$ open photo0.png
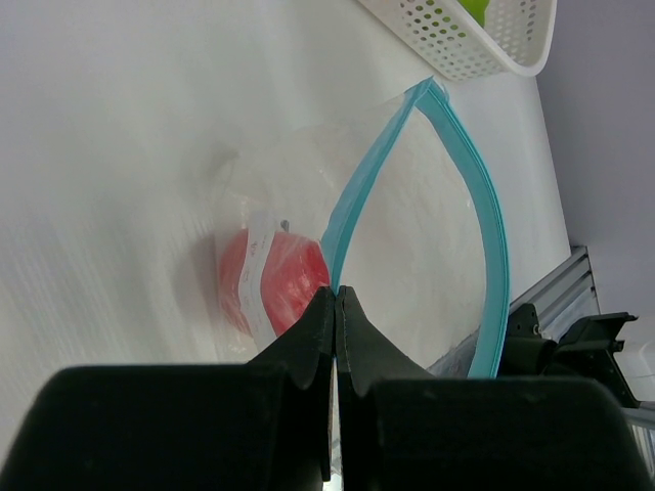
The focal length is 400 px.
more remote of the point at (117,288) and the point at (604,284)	the point at (604,284)
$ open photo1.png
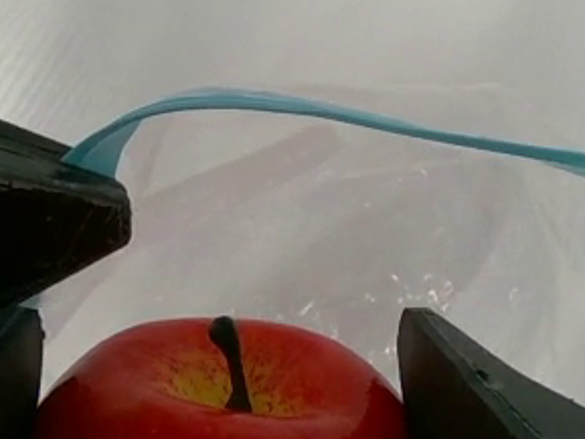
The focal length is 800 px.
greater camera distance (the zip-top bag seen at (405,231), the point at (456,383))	the zip-top bag seen at (405,231)
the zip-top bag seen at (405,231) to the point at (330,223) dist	28 mm
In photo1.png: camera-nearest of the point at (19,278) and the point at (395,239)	the point at (19,278)
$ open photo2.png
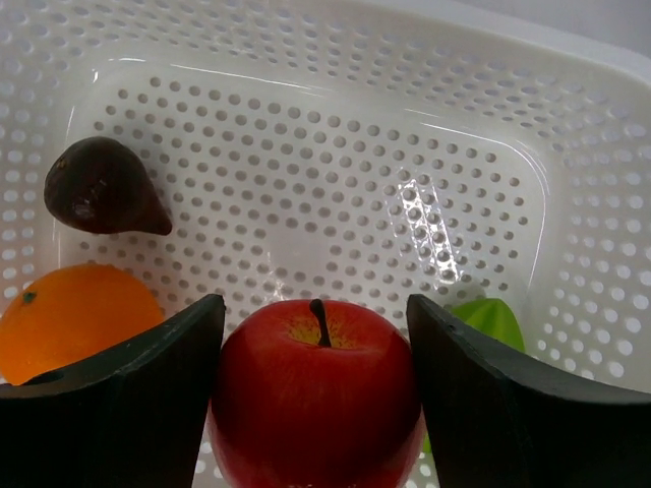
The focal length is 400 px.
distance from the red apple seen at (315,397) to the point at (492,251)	183 mm
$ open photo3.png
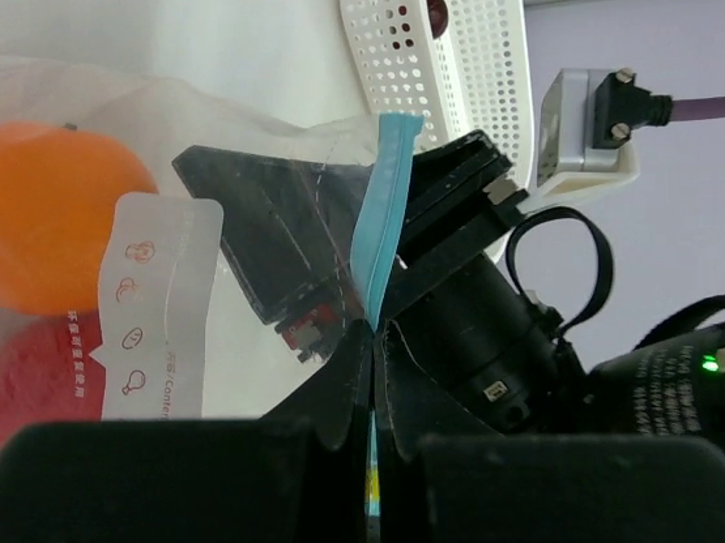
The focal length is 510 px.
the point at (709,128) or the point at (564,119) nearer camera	the point at (564,119)
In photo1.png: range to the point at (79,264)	133 mm
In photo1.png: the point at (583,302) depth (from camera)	298 mm
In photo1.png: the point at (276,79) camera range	303 mm
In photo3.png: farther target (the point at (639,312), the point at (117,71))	the point at (639,312)
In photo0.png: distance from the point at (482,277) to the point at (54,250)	425 mm
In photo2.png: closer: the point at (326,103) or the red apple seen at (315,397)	the red apple seen at (315,397)
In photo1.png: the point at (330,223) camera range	300 mm
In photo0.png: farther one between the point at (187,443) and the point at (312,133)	the point at (312,133)
